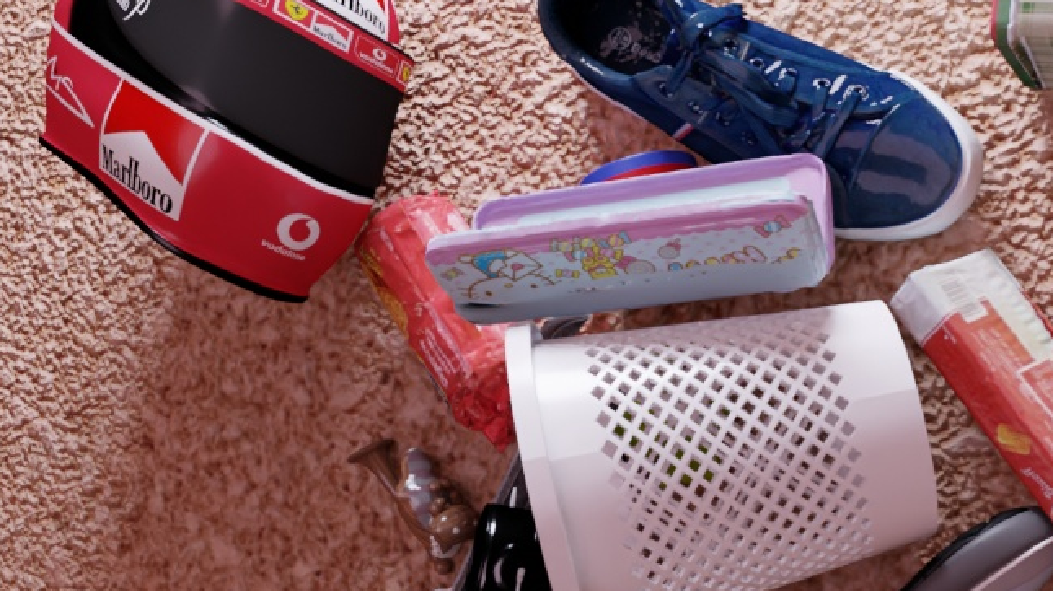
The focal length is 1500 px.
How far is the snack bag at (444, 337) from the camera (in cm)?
96.4
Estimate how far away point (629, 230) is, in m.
0.771
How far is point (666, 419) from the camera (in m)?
0.909
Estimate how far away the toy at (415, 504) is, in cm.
99.2
